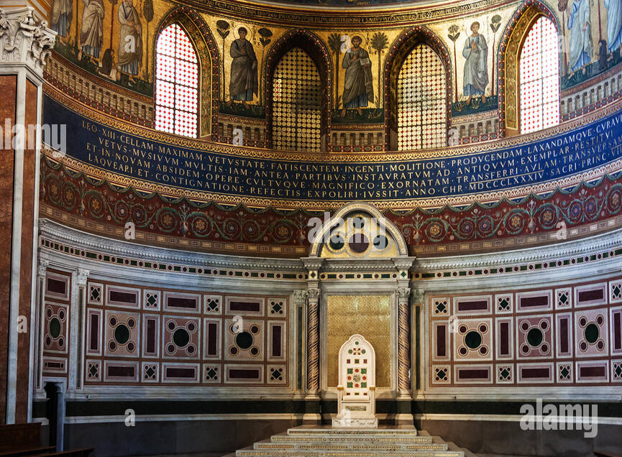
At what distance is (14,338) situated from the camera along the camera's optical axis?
20044 millimetres

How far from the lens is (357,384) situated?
27.5 meters

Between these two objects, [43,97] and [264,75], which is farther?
[264,75]

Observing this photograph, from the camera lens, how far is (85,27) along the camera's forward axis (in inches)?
1000

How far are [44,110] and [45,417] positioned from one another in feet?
25.9

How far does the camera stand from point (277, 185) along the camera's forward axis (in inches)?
1164

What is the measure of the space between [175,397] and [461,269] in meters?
9.75

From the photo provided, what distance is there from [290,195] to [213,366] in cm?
627

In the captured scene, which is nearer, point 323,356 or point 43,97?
point 43,97

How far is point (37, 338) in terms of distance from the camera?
22.3m

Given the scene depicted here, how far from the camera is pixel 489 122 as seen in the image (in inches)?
1124

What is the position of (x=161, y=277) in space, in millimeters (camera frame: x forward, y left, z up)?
(26854, 4524, -1498)

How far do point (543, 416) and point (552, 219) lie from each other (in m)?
5.87

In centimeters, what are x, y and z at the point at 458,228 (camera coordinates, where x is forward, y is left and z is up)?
(2839, -477, 1)

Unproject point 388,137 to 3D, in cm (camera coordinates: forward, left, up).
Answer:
(2998, -264, 308)

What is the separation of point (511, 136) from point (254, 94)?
8634 mm

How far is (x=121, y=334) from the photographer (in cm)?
2575

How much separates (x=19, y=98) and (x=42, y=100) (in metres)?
1.30

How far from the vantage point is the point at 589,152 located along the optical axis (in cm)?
2539

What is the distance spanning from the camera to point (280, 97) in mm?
30546

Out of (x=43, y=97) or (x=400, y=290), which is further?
(x=400, y=290)
